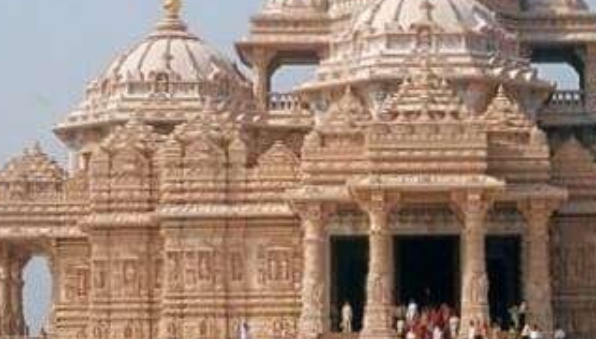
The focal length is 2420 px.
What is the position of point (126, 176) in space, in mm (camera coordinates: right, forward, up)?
(-5184, 73756, -230)

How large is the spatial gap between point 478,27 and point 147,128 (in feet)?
36.0

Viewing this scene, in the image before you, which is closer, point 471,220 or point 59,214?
point 471,220

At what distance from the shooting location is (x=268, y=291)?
7026 centimetres

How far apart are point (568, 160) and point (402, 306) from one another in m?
6.51

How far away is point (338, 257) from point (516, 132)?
7449mm

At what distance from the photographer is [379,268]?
64430 millimetres

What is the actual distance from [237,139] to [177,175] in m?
2.15

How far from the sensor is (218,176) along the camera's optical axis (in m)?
70.9

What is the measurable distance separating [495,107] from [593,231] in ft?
15.4

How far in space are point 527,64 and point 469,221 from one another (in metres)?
13.7

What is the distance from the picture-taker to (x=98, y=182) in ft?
243

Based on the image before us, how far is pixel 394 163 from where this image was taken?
6497 cm

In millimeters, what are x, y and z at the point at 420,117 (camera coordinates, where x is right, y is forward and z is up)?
(3337, 65904, 1429)

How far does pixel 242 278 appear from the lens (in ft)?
231

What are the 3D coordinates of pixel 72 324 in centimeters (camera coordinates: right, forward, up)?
(-699, 7550, -482)

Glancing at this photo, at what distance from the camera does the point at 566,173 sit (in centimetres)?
7052

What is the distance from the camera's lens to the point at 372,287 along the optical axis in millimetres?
64367

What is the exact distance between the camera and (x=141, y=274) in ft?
240

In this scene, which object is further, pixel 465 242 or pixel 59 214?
pixel 59 214
